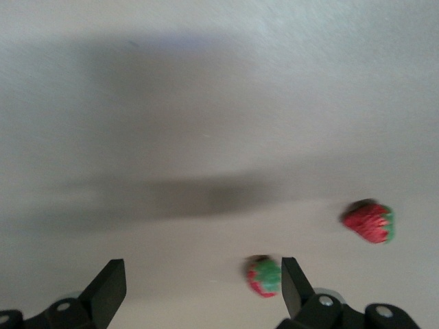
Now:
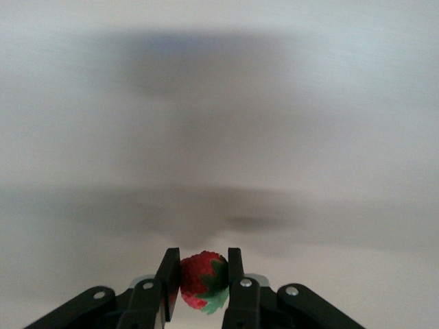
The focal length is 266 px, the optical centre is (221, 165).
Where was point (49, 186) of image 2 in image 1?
[60, 165]
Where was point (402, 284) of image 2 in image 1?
[405, 195]
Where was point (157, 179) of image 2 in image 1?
[171, 135]
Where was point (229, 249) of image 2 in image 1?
on the gripper
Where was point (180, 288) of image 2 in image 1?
on the gripper
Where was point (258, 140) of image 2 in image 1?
[263, 78]
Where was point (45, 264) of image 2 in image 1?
[66, 250]
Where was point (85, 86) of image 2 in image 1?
[85, 50]
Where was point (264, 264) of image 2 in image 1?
[283, 202]
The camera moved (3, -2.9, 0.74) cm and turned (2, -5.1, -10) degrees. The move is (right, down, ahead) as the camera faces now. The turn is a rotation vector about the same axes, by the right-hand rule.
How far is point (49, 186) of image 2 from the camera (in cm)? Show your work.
Same point in image 1: (60, 165)
Lens distortion: small
Without the rotation = (60, 165) rotated by (-2, 5.1, 10) degrees = (92, 149)
Disparity in x = 92 - 49 = 43 px
Pixels from centre = 92 - 221 = -129 px
Depth = (focal length * move right - pixels from centre * move ahead) / disparity = (266 * 3 - (-129) * 0.74) / 43 = (798 - (-95.46)) / 43 = 893.46 / 43 = 20.8 cm
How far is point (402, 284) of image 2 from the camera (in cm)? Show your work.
Same point in image 1: (405, 195)
Lens distortion: small
Without the rotation = (405, 195) rotated by (-2, 5.1, 10) degrees = (434, 243)
Disparity in y = 243 - 284 = -41 px
Pixels from centre = 243 - 165 = 78 px
Depth = (focal length * move down - pixels from centre * move ahead) / disparity = (266 * (-2.9) - 78 * 0.74) / (-41) = (-771.4 - 57.72) / (-41) = -829.12 / (-41) = 20.2 cm
